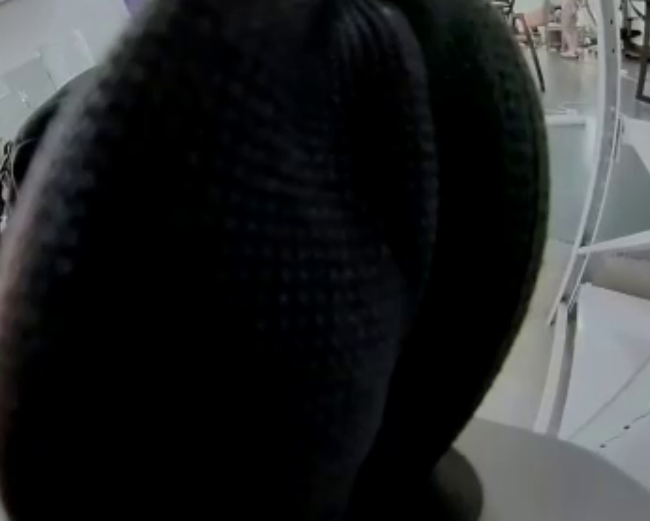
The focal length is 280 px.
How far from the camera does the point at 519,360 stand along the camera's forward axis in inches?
31.73

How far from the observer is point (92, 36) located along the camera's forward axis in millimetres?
1642

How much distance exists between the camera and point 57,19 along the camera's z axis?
1.32 meters

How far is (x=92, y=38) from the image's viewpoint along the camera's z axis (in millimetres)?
1645
